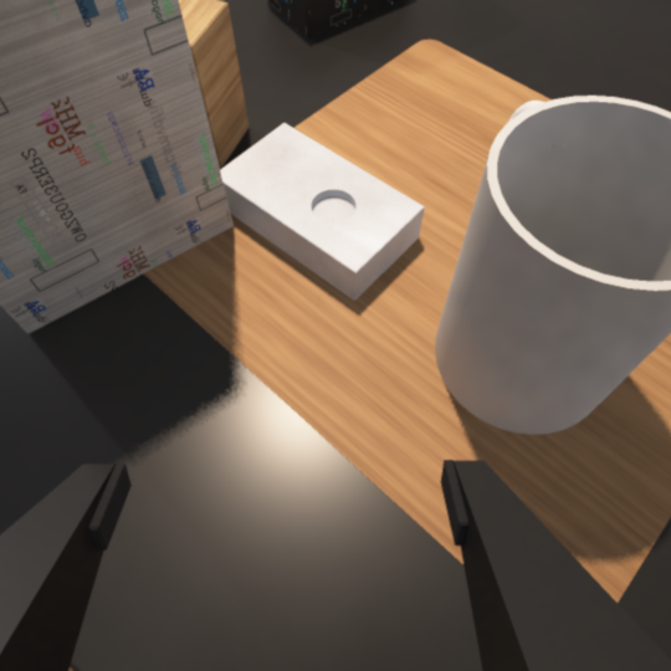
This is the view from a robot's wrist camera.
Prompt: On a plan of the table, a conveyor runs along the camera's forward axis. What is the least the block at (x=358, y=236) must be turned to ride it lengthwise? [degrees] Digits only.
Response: 48

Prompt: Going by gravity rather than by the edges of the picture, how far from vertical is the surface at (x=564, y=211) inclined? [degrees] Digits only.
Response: 0

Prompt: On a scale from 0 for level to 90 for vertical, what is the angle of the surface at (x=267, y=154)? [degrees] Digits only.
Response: 0

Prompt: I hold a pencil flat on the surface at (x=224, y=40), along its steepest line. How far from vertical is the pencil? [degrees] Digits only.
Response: 0

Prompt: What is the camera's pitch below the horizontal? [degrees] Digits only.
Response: 60

